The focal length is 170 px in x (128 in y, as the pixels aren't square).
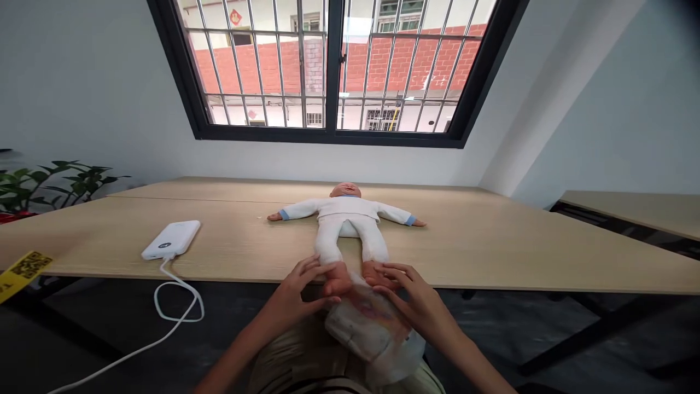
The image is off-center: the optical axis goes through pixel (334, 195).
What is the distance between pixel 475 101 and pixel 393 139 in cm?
40.9

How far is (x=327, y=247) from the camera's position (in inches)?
14.22

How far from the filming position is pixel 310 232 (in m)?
0.510

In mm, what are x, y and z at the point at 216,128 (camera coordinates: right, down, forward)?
(-609, -460, 888)

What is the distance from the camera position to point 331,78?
0.780 metres

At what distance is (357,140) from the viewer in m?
0.936

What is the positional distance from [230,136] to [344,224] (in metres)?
0.896

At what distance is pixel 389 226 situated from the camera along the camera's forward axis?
53.6cm

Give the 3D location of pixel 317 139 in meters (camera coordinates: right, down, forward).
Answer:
(-0.089, -0.378, 0.877)

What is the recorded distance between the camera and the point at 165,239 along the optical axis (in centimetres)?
40.1

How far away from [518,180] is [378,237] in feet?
3.179

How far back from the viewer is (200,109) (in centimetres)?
86.2

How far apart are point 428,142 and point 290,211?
900mm

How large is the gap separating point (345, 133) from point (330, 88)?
0.869 feet

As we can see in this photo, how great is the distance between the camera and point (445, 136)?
0.941 metres

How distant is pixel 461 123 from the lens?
2.896ft

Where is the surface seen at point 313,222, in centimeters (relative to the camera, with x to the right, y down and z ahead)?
(-7.1, 11.3, 56.4)

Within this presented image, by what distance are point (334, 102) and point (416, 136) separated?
0.497 m
